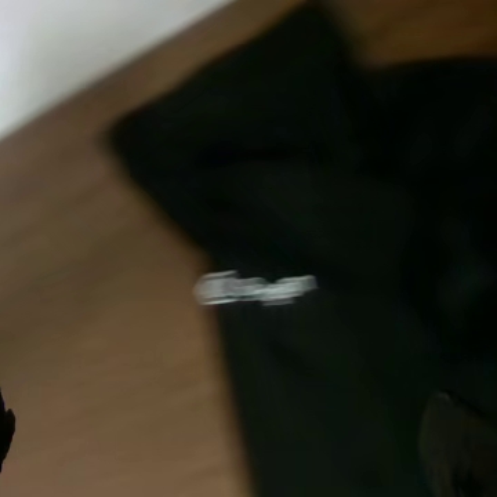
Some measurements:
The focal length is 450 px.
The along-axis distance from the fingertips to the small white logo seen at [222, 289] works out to twenty centimetres.
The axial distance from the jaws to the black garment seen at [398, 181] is twenty-one centimetres.
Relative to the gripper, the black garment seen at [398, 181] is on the right.
